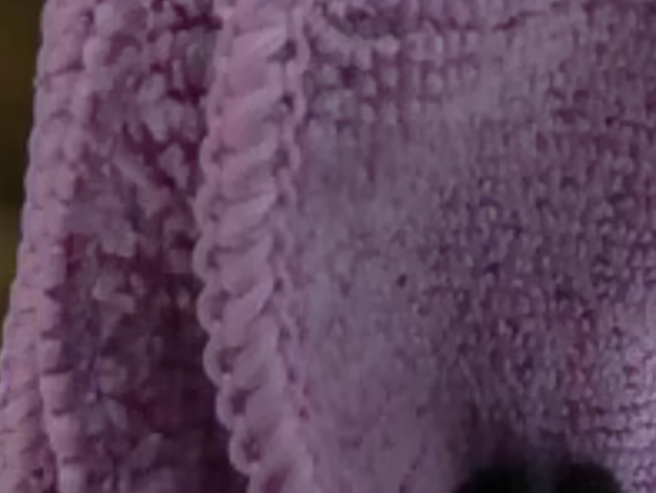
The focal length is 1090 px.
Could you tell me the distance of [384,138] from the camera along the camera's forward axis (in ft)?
0.27

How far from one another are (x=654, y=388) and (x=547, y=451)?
1.1 centimetres

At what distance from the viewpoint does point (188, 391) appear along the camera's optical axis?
0.277ft

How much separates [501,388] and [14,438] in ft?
0.12

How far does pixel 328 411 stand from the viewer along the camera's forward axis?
0.279 ft

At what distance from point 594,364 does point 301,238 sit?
2.8 cm

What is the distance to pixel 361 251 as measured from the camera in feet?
0.27

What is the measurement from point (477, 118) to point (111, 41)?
0.03m

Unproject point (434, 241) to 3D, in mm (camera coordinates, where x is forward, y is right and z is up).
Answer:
(85, 9, 0)

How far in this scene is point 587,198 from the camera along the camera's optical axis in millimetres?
86

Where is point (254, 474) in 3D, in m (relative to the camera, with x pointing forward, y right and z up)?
(0.084, -0.005, -0.017)

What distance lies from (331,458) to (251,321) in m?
0.01

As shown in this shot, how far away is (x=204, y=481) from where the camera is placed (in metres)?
0.09

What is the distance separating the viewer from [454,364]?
0.09 m

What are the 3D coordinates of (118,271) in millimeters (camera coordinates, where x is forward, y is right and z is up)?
(81, -14, -2)

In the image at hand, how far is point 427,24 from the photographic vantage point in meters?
0.08

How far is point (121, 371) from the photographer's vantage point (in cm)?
8.2
